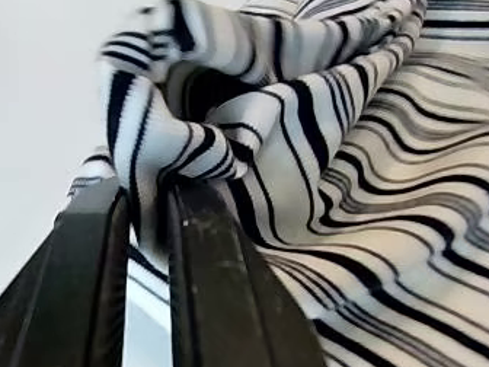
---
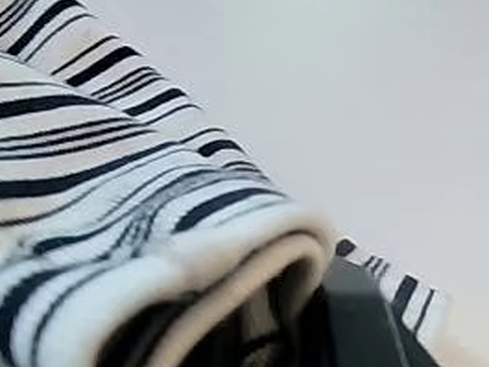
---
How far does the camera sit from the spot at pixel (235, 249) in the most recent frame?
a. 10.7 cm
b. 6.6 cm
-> b
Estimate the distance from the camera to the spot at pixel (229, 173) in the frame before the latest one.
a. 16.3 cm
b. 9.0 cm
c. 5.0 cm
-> b
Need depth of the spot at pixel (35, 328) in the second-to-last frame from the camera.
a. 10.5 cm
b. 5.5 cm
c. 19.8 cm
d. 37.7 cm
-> b
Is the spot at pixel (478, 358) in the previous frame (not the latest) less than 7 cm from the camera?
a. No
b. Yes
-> a
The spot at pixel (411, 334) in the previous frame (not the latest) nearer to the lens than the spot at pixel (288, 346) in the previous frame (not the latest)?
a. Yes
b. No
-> b
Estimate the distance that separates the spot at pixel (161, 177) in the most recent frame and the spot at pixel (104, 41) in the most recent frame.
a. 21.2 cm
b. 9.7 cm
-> b
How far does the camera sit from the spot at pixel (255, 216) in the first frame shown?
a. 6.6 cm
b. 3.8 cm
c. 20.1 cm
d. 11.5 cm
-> d
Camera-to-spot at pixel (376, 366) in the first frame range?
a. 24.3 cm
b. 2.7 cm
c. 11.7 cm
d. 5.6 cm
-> c
